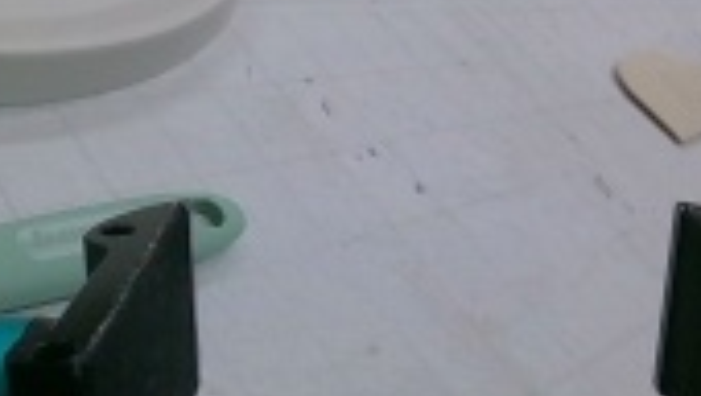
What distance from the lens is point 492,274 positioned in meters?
0.206

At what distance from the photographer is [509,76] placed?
28.7 cm

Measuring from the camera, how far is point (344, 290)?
0.178 meters

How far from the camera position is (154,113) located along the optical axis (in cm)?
18.8

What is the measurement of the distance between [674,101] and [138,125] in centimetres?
22.9

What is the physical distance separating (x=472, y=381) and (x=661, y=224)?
11.5cm

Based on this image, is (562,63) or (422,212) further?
(562,63)

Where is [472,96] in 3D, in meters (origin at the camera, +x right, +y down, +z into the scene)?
(0.036, -0.029, 0.264)

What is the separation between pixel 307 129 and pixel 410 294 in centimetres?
4.9

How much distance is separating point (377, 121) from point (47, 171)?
0.092 m

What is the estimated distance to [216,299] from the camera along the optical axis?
161mm

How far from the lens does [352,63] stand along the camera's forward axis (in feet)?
0.796

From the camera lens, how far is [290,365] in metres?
0.158

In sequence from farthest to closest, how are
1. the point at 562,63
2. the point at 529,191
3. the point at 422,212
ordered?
the point at 562,63 → the point at 529,191 → the point at 422,212

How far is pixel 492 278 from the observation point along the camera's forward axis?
0.206 m

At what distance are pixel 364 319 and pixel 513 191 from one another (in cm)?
7.8

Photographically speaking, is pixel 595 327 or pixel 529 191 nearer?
pixel 595 327

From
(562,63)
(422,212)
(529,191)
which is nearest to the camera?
(422,212)

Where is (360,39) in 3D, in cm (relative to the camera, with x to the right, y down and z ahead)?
(0.3, -4.5, 25.5)

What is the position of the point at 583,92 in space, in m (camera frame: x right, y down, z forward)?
(0.079, -0.036, 0.306)

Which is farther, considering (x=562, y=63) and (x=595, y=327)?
(x=562, y=63)

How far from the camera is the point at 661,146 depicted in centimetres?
30.7

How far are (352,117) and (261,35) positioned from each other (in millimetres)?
33
